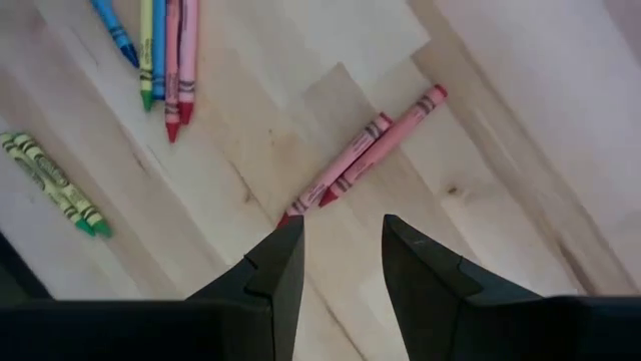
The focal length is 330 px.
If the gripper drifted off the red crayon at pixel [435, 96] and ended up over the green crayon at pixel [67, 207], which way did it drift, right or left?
Left

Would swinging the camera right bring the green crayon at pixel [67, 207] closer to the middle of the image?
No

